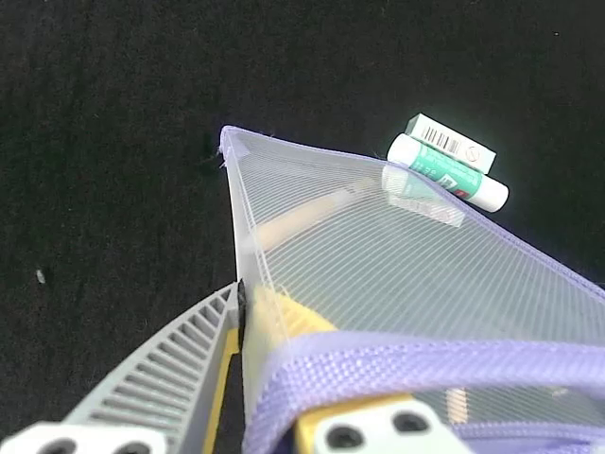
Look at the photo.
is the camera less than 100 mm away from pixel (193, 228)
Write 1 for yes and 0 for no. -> 0
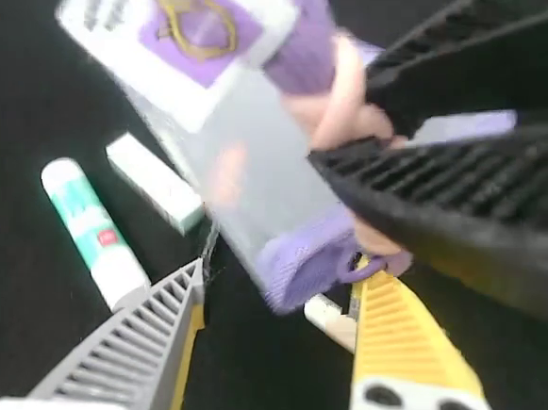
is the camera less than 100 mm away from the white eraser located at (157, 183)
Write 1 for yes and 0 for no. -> 0
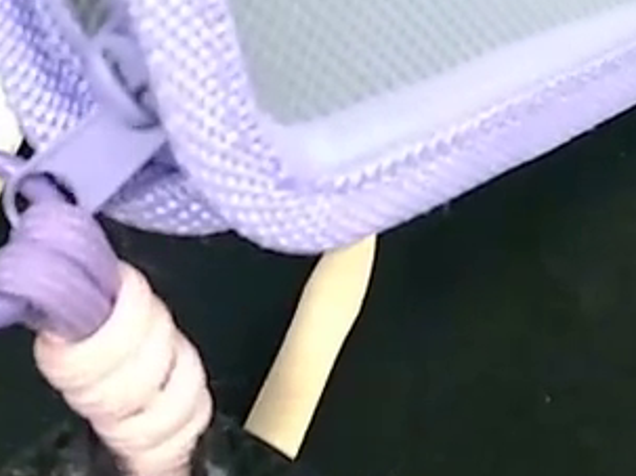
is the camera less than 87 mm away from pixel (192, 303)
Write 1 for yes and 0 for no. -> 0
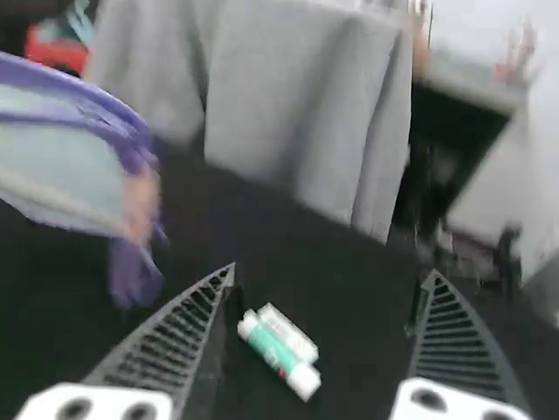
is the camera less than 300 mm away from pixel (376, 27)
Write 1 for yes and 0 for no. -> 0
